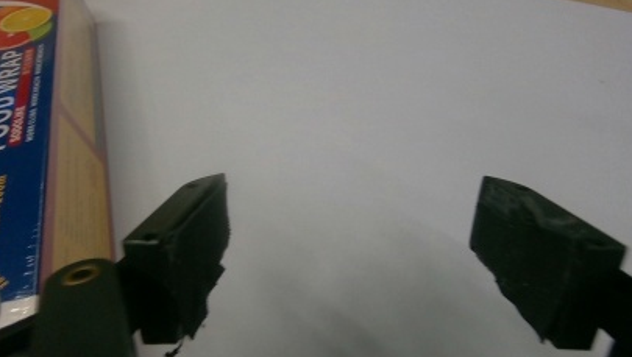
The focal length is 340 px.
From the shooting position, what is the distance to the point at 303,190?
0.191 metres

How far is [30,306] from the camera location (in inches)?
3.66

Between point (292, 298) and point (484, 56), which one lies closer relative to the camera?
point (292, 298)

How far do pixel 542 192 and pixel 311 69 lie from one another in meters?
0.175

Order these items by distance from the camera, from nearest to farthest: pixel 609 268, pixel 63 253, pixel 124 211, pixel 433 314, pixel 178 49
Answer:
1. pixel 609 268
2. pixel 63 253
3. pixel 433 314
4. pixel 124 211
5. pixel 178 49

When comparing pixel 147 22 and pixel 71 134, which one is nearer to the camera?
pixel 71 134

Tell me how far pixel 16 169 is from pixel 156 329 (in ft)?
0.361

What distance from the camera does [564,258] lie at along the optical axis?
0.066 m

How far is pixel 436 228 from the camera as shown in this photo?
17.4cm

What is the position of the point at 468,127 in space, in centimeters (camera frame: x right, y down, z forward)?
(9.9, -3.3, 21.9)

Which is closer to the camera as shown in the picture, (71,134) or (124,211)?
(71,134)

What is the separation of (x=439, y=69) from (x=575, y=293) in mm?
224

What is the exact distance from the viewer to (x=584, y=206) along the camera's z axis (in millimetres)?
179

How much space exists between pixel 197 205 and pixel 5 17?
23.4cm

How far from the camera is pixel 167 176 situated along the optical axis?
199 millimetres

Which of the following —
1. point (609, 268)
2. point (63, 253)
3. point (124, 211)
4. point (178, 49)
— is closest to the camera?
point (609, 268)

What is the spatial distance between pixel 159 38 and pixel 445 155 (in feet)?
0.848

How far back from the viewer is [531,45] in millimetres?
275

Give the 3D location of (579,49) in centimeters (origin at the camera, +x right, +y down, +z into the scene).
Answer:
(21.1, -10.4, 27.0)

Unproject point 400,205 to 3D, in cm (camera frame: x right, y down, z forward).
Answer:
(4.5, 1.4, 18.3)

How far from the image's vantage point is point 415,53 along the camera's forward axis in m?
0.272

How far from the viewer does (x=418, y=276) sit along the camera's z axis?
0.519ft

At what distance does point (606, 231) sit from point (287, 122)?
0.186 meters
